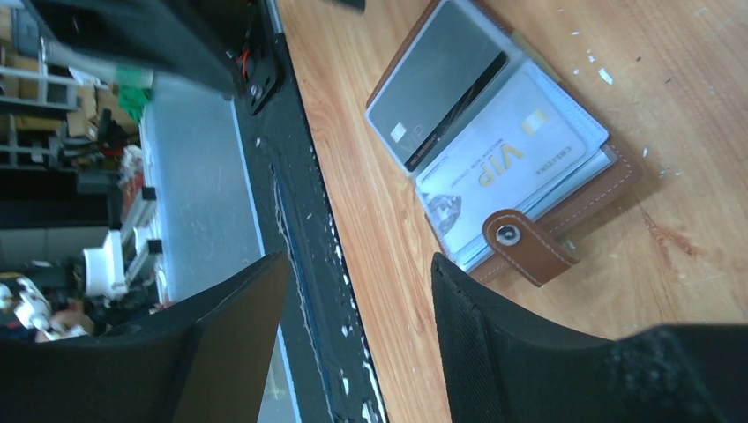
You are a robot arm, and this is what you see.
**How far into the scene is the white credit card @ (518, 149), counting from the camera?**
18.4 cm

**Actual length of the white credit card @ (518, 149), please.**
8.7 cm

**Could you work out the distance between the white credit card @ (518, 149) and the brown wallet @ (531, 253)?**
5.3 cm

